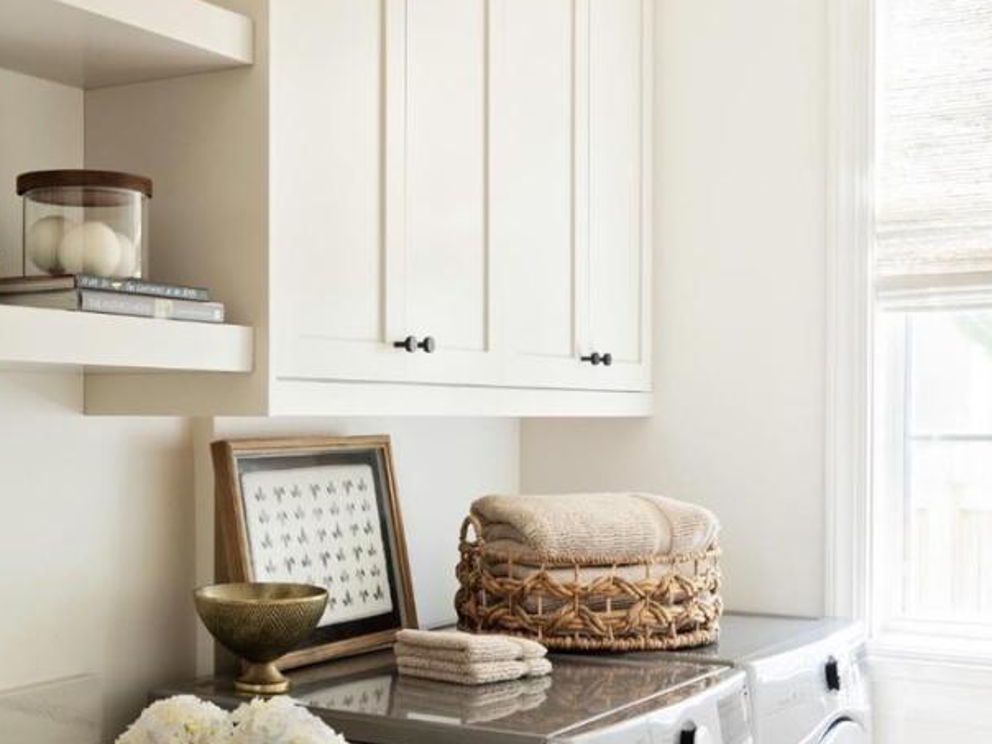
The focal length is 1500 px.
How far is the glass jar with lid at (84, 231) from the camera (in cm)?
179.5
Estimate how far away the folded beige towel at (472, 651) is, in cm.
222.1
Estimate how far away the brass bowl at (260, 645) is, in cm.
207.8
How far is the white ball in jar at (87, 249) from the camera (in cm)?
178.6
